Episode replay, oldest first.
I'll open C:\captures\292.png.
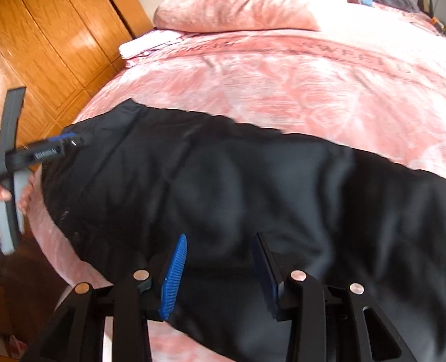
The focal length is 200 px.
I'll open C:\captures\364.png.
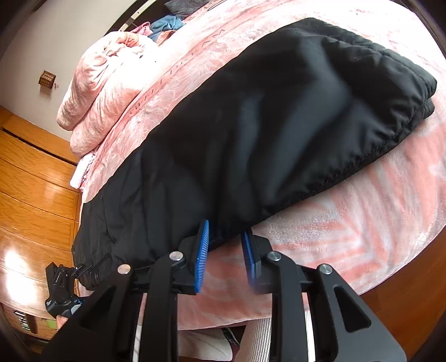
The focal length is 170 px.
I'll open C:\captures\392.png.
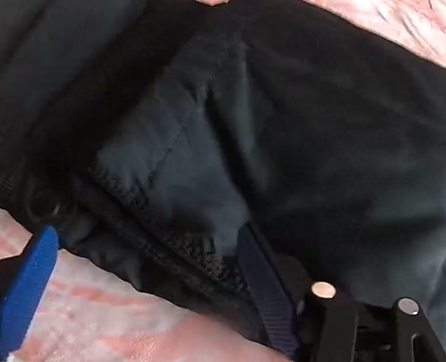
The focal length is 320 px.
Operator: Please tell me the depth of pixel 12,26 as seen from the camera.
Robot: about 0.221 m
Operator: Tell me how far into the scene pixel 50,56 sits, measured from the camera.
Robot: about 0.202 m
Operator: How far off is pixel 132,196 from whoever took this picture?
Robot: about 0.141 m
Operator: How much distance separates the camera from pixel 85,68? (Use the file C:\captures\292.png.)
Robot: about 1.265 m
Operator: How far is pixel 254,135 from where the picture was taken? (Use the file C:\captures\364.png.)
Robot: about 0.124 m
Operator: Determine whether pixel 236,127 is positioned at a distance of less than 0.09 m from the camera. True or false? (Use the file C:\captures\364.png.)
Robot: false
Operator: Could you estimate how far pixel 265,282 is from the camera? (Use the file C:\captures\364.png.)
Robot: about 0.067 m
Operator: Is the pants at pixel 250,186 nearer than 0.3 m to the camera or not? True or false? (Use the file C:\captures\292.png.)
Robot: true
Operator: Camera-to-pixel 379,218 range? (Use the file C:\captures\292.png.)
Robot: about 0.128 m
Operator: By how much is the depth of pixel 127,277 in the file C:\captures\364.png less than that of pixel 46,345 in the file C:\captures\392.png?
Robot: 0.088 m
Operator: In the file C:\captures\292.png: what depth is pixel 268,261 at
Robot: about 0.087 m
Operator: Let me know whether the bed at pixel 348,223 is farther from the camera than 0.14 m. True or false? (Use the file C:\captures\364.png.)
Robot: false
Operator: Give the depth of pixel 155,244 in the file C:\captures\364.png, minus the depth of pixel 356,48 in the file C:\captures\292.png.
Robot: -0.137 m
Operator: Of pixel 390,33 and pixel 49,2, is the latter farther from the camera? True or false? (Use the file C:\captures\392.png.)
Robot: false
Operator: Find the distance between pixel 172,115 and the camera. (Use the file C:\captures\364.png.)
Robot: about 0.206 m
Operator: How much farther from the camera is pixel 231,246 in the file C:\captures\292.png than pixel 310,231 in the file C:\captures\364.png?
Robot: 0.049 m
